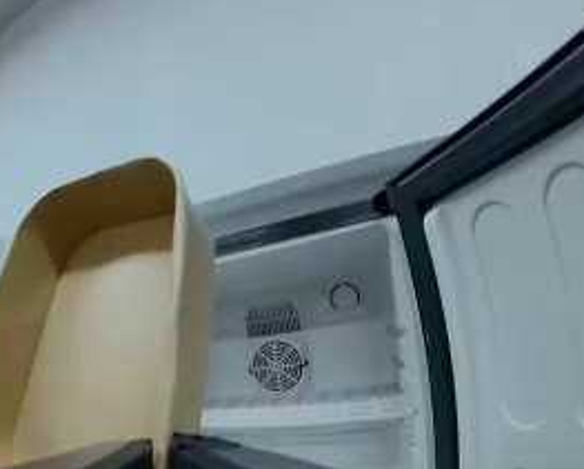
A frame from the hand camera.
The surface at x=89, y=54 vs the surface at x=47, y=361: how much deeper into the scene is the first?

approx. 102.1 cm

Is the surface at x=309, y=176 or the surface at x=289, y=283 the nearer one?

the surface at x=289, y=283

How far from the camera would you say the surface at x=387, y=225 is?

approx. 35.1 cm

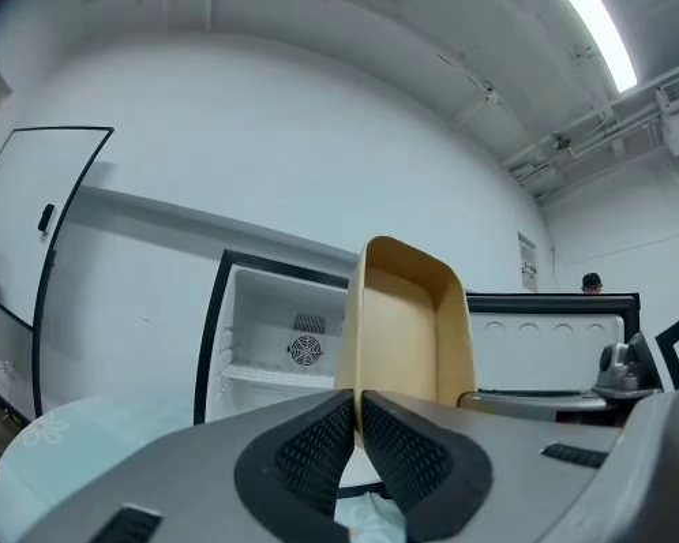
Is the surface at x=541, y=279 or the surface at x=408, y=291 the nearer one?

the surface at x=408, y=291

How far from the camera would you say the surface at x=445, y=213 is?

approx. 122.1 cm

